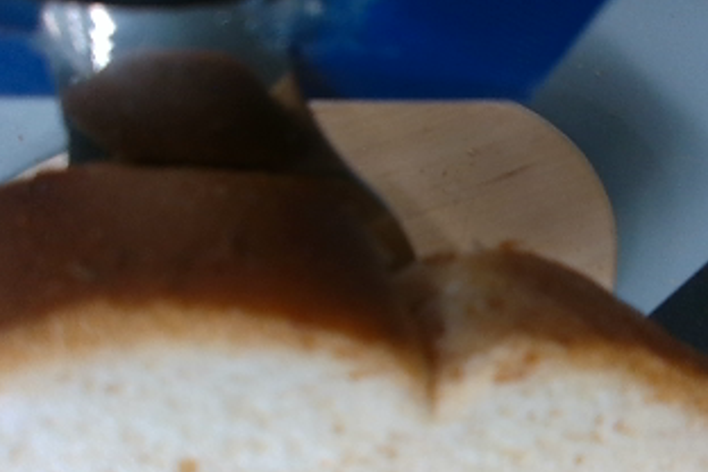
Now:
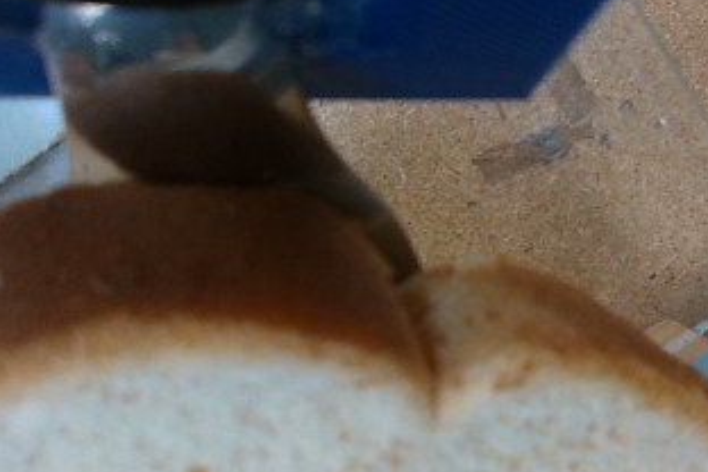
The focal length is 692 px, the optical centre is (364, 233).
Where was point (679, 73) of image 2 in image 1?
out of view
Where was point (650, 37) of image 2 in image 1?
out of view
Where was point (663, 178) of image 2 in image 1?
out of view
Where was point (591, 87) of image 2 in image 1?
out of view
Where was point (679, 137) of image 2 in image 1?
out of view
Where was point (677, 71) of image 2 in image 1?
out of view
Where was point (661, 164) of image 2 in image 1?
out of view
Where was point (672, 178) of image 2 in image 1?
out of view
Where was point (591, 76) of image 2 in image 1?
out of view
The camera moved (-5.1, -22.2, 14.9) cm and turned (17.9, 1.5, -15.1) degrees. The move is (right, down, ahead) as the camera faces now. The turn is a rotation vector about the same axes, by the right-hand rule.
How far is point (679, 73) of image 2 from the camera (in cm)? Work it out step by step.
Match in image 1: out of view, so can't triangulate
Depth ~ 23.0 cm
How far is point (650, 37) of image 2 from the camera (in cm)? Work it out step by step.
Match in image 1: out of view, so can't triangulate
Depth ~ 22.7 cm
